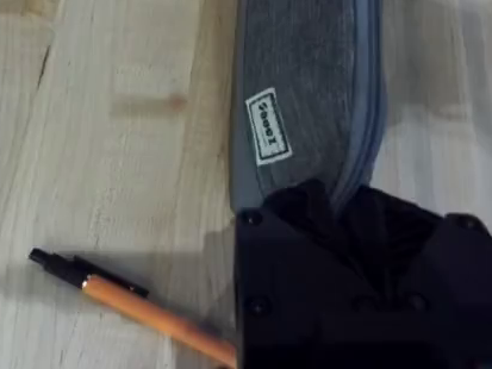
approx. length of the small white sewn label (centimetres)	4
